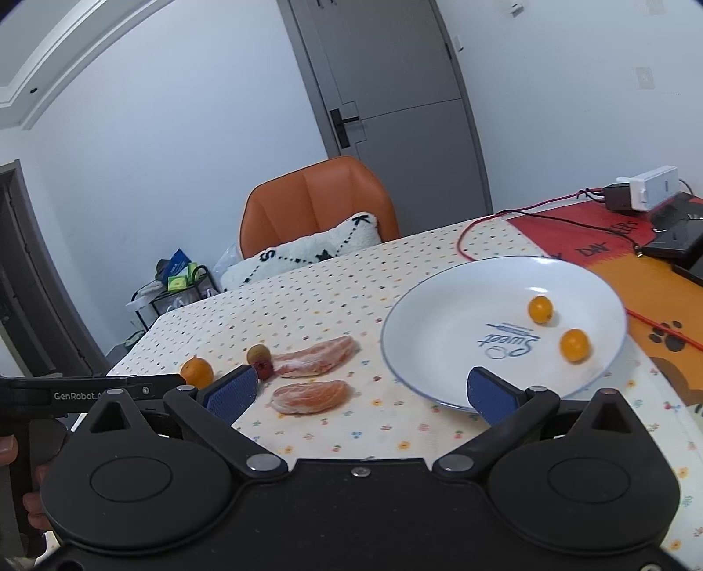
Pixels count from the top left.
Query: How much distance separates the camera from the spot at pixel (202, 210)? Measure in cm. Return JSON.
Result: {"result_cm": 187.2}
Query: Of the two, the spot at pixel (605, 205) and the spot at pixel (493, 290), which one is farther back? Return JSON.
Result: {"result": "spot at pixel (605, 205)"}
Query: which one is more distant the spot at pixel (306, 214) or the spot at pixel (178, 110)
Return JSON.
Result: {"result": "spot at pixel (178, 110)"}
